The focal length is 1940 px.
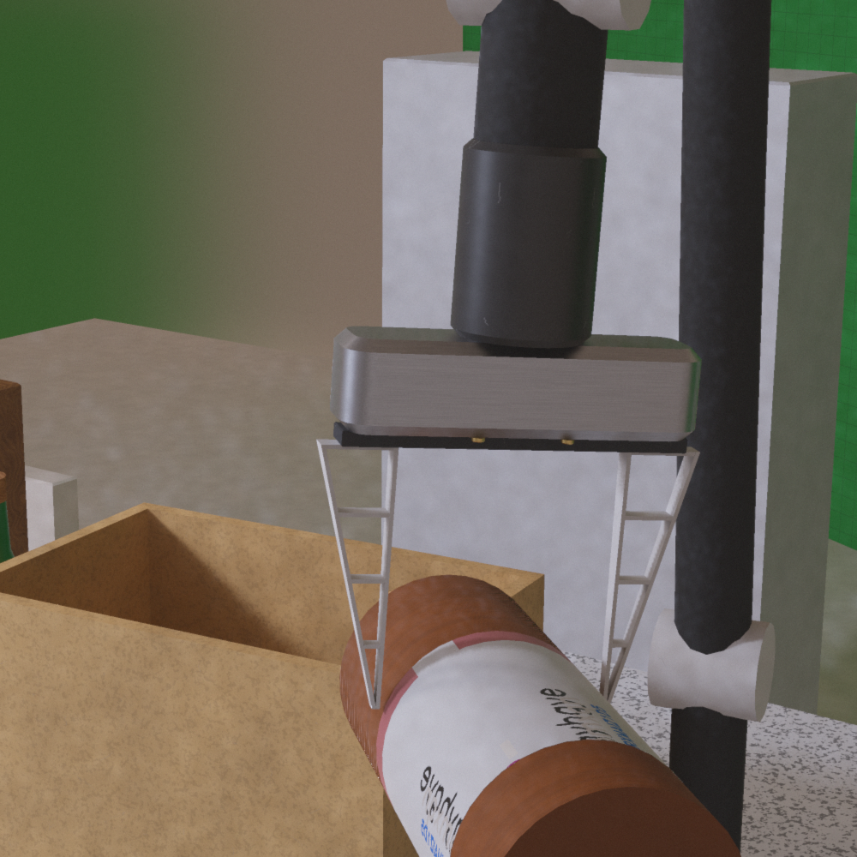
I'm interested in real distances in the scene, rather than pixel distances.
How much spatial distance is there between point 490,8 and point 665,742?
903 mm

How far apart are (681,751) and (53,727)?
36.9 centimetres

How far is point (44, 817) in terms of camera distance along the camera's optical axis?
1.154 m

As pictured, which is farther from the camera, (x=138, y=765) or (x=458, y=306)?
(x=138, y=765)

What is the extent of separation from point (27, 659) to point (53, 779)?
7.4cm

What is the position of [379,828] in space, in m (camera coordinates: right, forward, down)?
(-0.026, 1.038, 0.213)

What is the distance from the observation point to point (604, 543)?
111.19 inches

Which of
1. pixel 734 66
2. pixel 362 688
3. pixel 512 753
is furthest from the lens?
pixel 734 66

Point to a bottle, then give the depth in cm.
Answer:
(508, 739), 64.1 cm

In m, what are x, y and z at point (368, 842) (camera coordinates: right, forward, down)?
(-0.032, 1.043, 0.222)

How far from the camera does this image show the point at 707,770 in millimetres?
1145

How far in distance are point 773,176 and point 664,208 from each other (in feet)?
0.554

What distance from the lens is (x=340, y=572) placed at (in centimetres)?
124.5

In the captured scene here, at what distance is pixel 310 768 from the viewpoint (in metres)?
1.051

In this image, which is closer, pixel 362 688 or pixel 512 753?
pixel 512 753

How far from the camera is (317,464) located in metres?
5.643

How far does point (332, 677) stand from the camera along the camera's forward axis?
40.56 inches

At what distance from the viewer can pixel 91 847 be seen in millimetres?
1141
